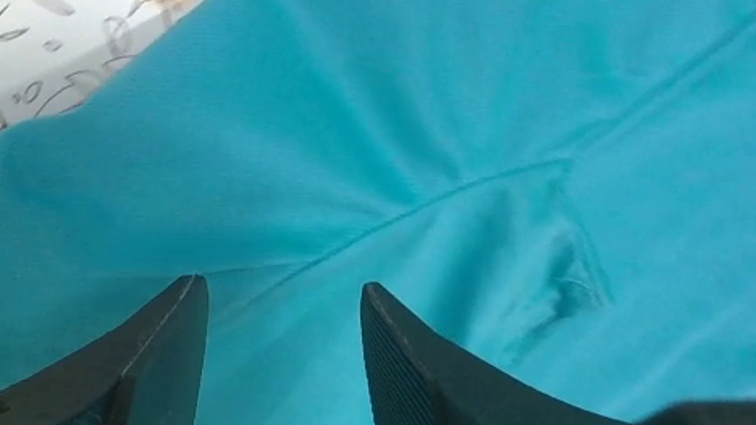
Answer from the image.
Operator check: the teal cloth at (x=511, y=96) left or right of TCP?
For the teal cloth, it's right.
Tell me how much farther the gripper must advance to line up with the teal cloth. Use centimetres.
Estimated 8.8cm.
